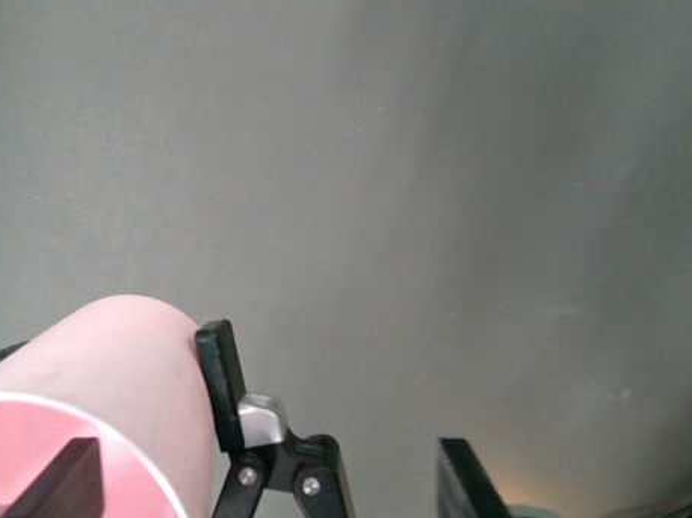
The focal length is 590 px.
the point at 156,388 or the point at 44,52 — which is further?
the point at 44,52

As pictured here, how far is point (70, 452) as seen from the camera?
0.450 ft

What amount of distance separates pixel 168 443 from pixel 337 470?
68 millimetres

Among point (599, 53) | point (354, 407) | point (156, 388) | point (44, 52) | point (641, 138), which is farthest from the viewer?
point (354, 407)

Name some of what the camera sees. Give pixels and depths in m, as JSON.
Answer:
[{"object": "cup", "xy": [136, 388], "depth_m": 0.151}]

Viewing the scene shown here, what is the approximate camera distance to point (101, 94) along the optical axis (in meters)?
0.492

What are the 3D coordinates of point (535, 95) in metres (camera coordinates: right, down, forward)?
(0.170, -0.147, 0.539)

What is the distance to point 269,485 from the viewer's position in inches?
7.63

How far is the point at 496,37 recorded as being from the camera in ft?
1.685

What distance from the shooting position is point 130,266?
0.561m

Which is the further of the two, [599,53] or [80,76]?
[599,53]

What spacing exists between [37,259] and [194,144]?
0.196m

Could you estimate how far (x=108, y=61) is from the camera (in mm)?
482

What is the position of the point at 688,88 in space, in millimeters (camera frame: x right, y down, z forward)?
(309, -155, 553)

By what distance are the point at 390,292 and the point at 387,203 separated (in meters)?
0.097

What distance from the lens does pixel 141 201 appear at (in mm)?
536

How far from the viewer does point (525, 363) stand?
0.664 metres

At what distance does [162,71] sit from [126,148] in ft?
0.254
